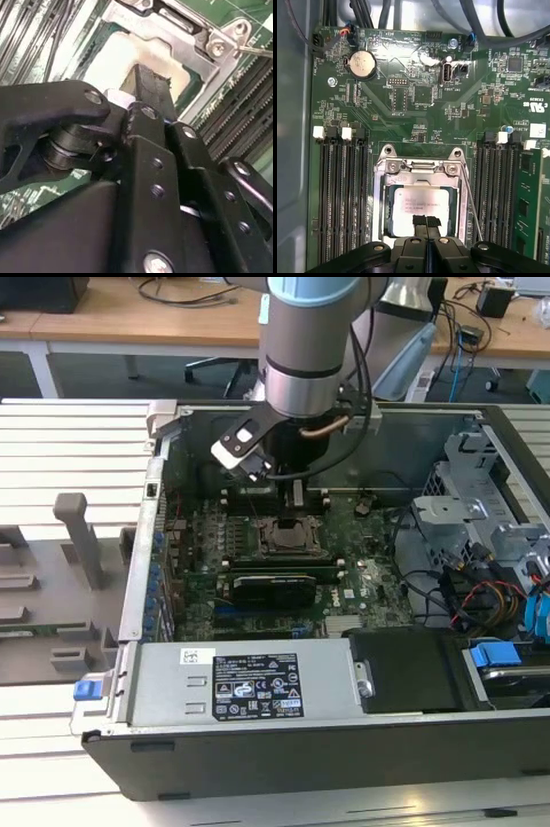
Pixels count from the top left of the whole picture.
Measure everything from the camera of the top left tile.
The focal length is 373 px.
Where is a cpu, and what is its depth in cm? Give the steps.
Location: (101, 57)
Edges: (92, 60), (185, 68)
Span in pixels = √((185 − 92)² + (68 − 60)²) = 93 px
Real span ≈ 4.3 cm
Depth = focal length × real span / span in pixels = 373 × 4.3 / 93 = 17.2 cm
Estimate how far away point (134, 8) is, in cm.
16.1
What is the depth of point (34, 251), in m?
0.063
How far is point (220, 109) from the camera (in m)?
0.189
